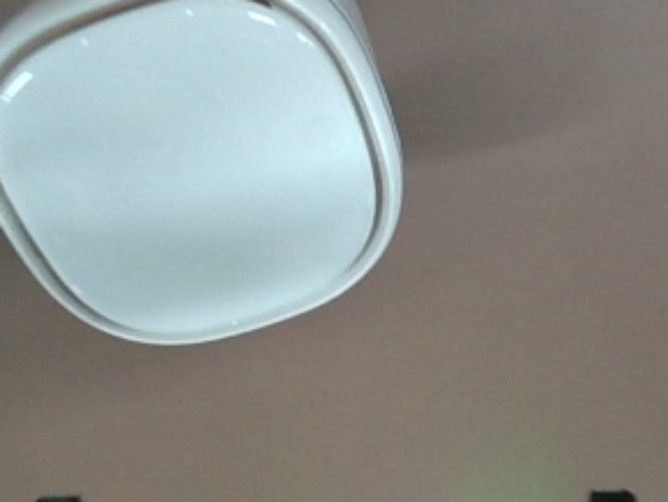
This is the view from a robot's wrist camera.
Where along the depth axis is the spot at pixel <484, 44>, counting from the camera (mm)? 411 millimeters
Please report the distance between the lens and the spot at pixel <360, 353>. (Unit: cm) 51.2 centimeters
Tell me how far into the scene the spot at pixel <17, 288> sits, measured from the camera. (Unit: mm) 481 millimeters
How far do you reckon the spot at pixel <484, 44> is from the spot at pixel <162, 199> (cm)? 19.1 centimeters
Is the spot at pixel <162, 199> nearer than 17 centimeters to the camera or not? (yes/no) no
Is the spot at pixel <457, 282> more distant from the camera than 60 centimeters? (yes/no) no
